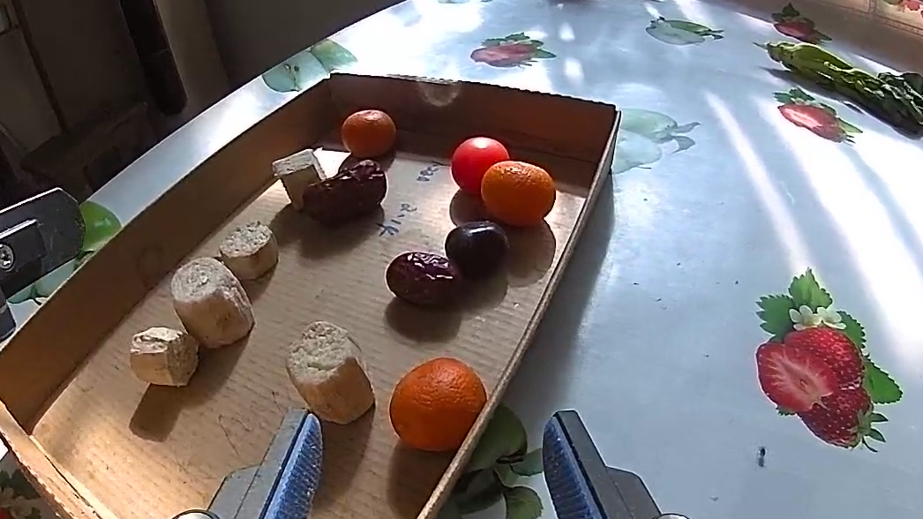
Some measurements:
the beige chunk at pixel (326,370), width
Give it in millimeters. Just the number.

24

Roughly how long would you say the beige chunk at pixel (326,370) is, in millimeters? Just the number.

37

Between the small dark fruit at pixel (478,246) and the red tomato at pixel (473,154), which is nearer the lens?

small dark fruit

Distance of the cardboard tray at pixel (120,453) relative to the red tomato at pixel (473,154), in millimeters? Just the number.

216

